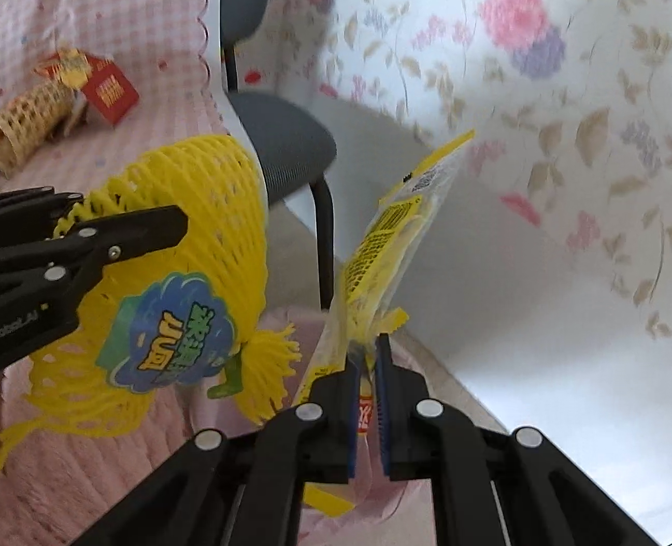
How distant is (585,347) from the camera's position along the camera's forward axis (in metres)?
0.381

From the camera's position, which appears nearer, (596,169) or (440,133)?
(596,169)

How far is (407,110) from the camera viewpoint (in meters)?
0.506

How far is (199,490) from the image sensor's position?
5.1cm

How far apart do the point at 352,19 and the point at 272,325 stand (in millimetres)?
604

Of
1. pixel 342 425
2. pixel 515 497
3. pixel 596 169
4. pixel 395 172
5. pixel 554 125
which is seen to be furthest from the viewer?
pixel 395 172

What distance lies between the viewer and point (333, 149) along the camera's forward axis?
331 millimetres

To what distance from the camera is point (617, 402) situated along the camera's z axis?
0.343 meters

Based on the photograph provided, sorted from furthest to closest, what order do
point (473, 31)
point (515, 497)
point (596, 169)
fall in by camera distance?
point (473, 31), point (596, 169), point (515, 497)

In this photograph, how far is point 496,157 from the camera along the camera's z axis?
411 mm

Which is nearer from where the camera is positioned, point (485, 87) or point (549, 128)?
point (549, 128)

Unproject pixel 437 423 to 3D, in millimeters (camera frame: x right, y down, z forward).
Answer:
(24, 37, 70)

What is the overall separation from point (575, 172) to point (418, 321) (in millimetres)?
474

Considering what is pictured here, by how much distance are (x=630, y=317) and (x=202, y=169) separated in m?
0.518

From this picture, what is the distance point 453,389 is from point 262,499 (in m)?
0.706

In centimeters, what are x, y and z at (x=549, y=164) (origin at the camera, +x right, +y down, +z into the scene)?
(28.7, -14.9, 34.5)

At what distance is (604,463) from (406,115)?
79.9 centimetres

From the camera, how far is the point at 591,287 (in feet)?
1.146

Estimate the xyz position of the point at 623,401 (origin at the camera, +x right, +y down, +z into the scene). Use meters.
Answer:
(0.467, 0.217, 0.331)

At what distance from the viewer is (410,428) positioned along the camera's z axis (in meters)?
0.074

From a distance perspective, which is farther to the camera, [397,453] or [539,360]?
[539,360]

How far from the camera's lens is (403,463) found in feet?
0.213
